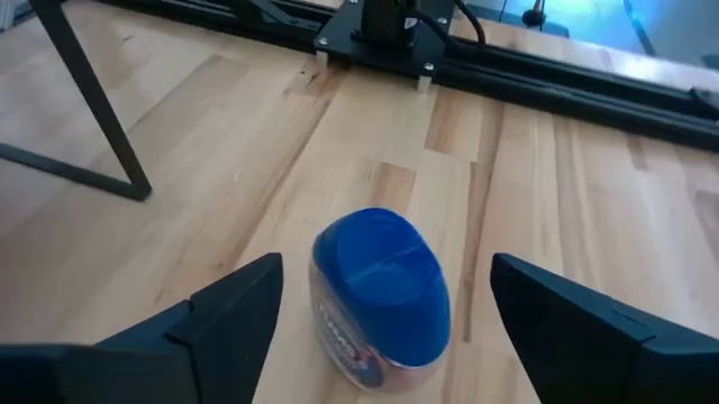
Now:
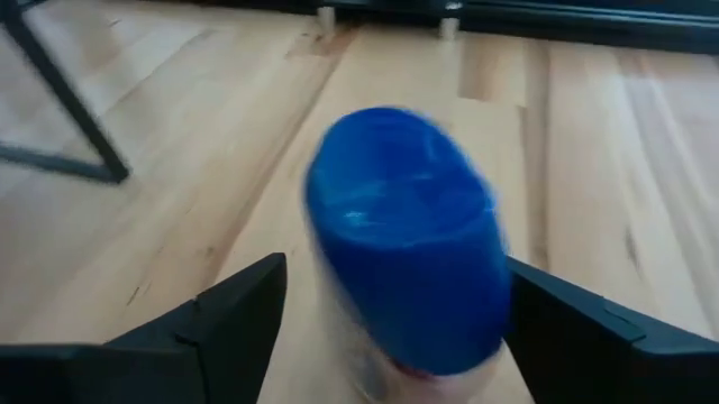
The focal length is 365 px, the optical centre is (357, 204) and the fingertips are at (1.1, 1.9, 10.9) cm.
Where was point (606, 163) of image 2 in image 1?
[528, 217]
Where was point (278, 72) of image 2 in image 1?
[277, 108]
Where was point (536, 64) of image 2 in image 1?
[490, 123]
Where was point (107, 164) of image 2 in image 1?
[131, 181]
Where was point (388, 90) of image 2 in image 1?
[369, 135]
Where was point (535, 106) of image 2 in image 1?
[483, 161]
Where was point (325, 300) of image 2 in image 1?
[319, 305]
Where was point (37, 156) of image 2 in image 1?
[69, 170]
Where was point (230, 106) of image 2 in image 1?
[236, 136]
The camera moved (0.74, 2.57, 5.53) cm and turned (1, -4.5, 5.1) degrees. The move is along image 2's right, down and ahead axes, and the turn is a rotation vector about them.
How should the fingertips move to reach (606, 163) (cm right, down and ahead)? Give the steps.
Match in image 1: (528, 217)
Lens distortion: small
Without the rotation = (528, 217) rotated by (-1, 4.5, -5.1) degrees = (565, 207)
Disparity in y = 207 - 163 = 44 px
Pixels from centre = 207 - 204 = 3 px
Depth = (focal length × move down - pixels from centre × move ahead) / disparity = (365 × 2.57 - 3 × 5.53) / 44 = (938.05 - 16.59) / 44 = 921.46 / 44 = 20.9 cm
Right of the camera ≈ 14.5 cm
Down from the camera ≈ -2.4 cm
Offset = (right, down, depth) - fingertips = (14.5, -2.4, 20.9) - (1.1, 1.9, 10.9) = (13.4, -4.3, 10.0) cm
Is that point where the fingertips would close? no
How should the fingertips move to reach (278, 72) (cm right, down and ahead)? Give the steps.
Match in image 1: (277, 108)
Lens distortion: small
Without the rotation = (277, 108) rotated by (-1, 4.5, -5.1) degrees = (299, 122)
Disparity in y = 122 - 72 = 50 px
Pixels from centre = 122 - 204 = -82 px
Depth = (focal length × move down - pixels from centre × move ahead) / disparity = (365 × 2.57 - (-82) × 5.53) / 50 = (938.05 - (-453.46)) / 50 = 1391.51 / 50 = 27.8 cm
Right of the camera ≈ -6.1 cm
Down from the camera ≈ -10.2 cm
Offset = (right, down, depth) - fingertips = (-6.1, -10.2, 27.8) - (1.1, 1.9, 10.9) = (-7.2, -12.1, 16.9) cm
Is that point where the fingertips would close? no
